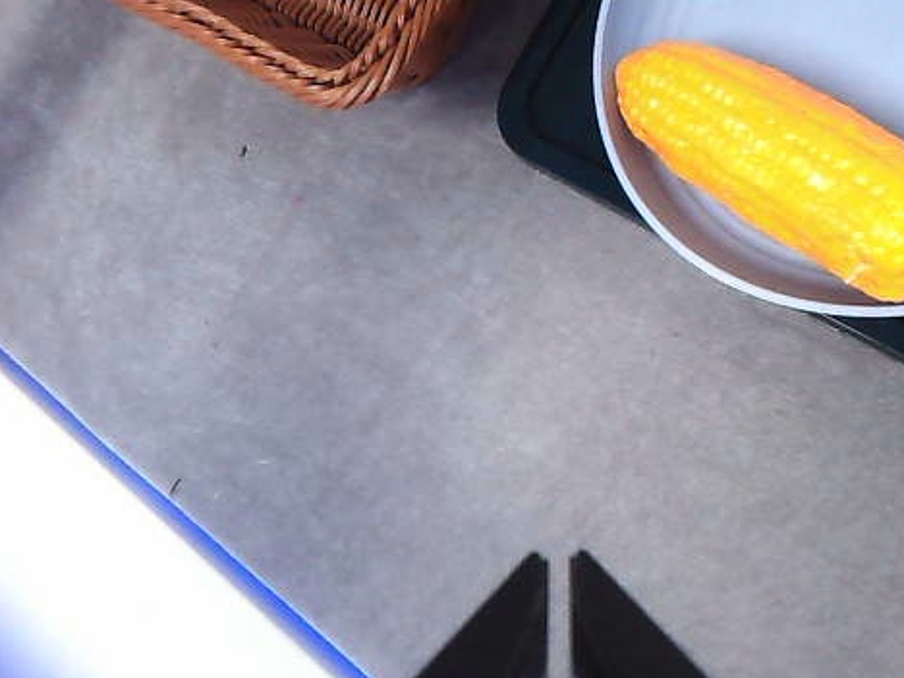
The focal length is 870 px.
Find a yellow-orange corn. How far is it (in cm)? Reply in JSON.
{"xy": [812, 172], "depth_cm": 26.5}
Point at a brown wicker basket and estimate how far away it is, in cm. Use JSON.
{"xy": [339, 4], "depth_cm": 40.0}
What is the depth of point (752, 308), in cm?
31.4
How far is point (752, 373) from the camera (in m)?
0.310
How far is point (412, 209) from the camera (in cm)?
37.7
